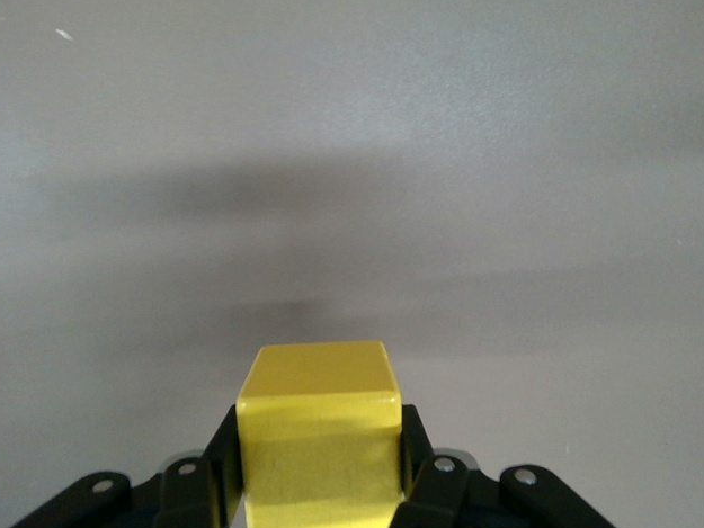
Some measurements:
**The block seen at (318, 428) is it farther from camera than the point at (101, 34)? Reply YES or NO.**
NO

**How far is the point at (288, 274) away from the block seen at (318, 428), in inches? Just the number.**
5.3

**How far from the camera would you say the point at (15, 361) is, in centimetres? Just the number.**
26.7

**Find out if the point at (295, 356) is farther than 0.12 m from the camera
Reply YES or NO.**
YES

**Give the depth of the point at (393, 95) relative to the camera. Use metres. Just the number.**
0.231

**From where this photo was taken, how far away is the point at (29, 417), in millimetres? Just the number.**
277

